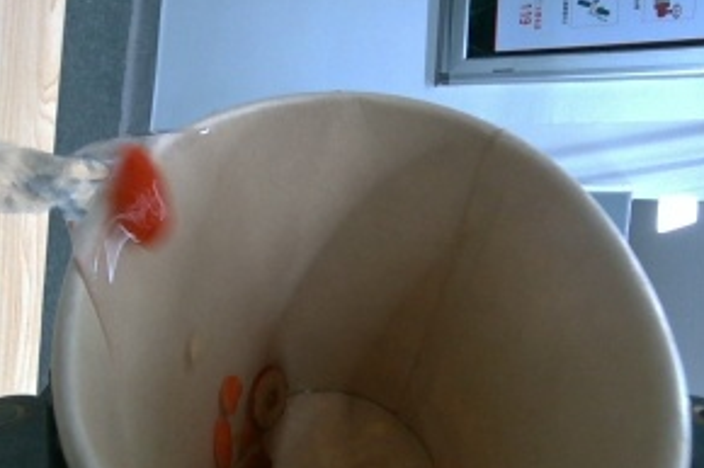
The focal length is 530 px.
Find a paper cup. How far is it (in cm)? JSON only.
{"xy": [372, 340], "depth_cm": 14.0}
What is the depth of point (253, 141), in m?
0.091
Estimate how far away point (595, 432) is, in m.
0.072
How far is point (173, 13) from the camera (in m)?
1.585
